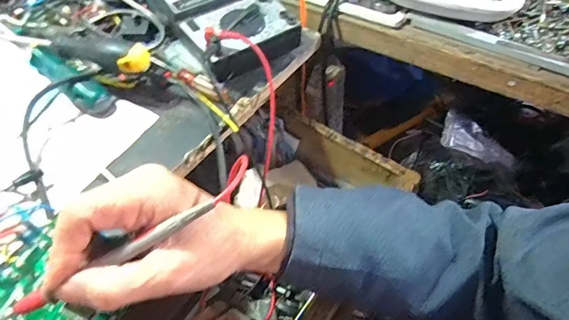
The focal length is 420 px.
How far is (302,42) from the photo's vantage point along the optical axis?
461 mm

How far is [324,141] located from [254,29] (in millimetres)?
154

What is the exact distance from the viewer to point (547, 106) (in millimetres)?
408

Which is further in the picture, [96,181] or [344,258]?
[96,181]

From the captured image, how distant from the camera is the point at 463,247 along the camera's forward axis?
342 millimetres

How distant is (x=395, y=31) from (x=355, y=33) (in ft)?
0.157

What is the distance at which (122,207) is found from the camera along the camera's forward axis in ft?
0.832

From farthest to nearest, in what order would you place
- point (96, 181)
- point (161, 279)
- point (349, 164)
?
point (349, 164), point (96, 181), point (161, 279)

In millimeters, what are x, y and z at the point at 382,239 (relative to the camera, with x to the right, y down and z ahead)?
(80, 64, 333)

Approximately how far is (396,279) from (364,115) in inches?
23.31

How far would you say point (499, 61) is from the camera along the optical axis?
1.385 ft

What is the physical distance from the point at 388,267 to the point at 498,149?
1.662ft

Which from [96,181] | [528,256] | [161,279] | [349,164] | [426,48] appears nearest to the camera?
[161,279]

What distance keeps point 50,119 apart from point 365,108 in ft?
1.977

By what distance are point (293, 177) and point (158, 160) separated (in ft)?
0.650

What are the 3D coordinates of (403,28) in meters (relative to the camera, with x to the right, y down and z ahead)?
(0.139, -0.153, 0.463)

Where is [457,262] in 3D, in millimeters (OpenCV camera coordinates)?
(145, 85, 340)

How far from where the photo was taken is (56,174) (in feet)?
1.215

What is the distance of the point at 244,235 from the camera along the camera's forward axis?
0.301m

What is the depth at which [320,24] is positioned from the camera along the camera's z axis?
19.84 inches

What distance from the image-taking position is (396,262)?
0.328 m

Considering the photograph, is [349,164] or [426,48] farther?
[349,164]
